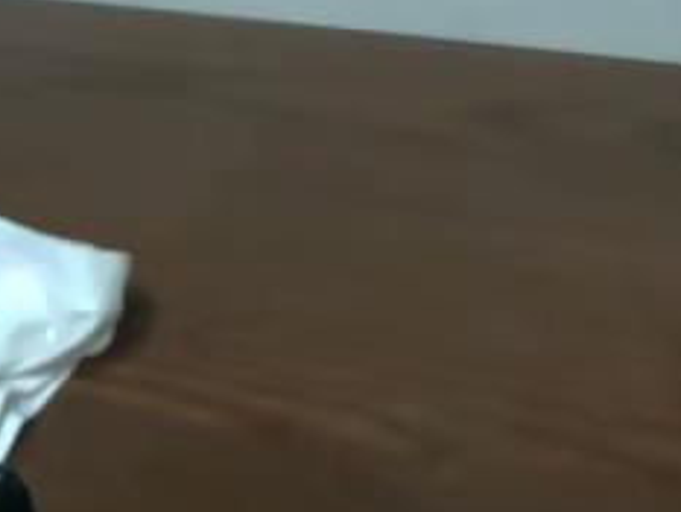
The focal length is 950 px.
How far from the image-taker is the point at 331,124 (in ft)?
1.70

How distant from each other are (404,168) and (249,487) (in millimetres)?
210

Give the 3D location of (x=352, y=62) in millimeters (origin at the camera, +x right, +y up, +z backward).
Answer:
(8, 119, -583)

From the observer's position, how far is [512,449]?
1.072 feet

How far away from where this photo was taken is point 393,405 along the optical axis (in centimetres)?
34.6

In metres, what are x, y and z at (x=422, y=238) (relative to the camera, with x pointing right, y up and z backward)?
(0.038, 0.008, -0.431)

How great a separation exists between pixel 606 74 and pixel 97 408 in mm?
374

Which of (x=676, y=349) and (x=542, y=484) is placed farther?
(x=676, y=349)

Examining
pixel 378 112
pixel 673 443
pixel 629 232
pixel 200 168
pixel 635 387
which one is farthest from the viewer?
pixel 378 112

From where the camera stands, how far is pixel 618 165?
482 millimetres

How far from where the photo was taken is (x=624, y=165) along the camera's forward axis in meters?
0.48

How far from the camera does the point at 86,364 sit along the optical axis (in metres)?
0.37

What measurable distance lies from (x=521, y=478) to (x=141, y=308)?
0.546ft

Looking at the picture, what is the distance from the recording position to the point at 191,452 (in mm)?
331

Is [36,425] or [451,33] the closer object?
[36,425]

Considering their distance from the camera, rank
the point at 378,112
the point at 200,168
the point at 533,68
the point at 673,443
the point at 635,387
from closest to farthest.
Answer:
1. the point at 673,443
2. the point at 635,387
3. the point at 200,168
4. the point at 378,112
5. the point at 533,68

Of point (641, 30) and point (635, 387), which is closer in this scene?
point (635, 387)

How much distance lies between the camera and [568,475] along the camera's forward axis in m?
0.32

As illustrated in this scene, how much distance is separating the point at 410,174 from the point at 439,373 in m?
0.14

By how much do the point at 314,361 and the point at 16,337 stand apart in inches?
4.04

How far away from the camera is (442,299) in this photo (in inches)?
15.49

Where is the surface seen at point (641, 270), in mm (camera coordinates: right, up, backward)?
(133, -7, -408)

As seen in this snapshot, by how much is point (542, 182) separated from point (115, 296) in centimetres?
22.1
